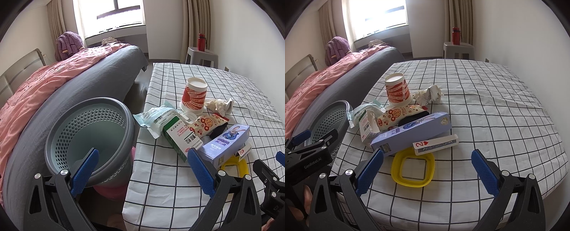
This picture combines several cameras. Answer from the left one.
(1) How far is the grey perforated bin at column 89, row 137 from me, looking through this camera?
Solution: 15.3 inches
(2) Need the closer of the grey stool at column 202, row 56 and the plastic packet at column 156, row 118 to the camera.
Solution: the plastic packet
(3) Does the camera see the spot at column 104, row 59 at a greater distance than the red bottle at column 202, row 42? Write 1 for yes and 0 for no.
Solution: 0
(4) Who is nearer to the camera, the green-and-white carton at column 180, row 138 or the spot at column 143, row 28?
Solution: the green-and-white carton at column 180, row 138
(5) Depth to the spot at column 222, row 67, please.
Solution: 38.3 inches
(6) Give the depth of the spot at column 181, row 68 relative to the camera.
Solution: 19.3 inches
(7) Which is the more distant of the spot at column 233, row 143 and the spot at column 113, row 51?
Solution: the spot at column 113, row 51
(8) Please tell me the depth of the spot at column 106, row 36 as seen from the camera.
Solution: 67.0 inches
